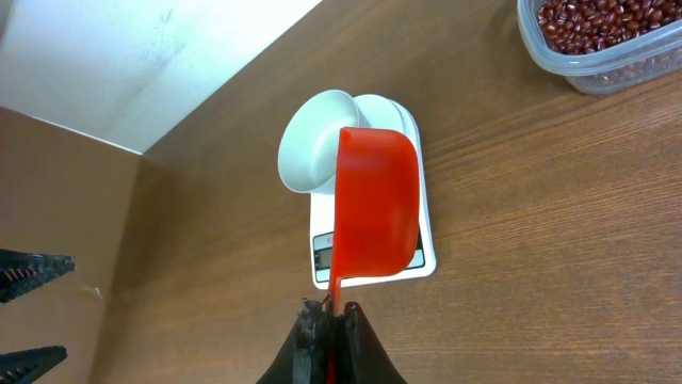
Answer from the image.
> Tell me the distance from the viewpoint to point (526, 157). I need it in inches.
12.2
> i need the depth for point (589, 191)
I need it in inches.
10.6
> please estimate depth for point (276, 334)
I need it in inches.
17.5
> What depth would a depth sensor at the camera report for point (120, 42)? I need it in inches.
27.6
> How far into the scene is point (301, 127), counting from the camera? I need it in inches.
16.5
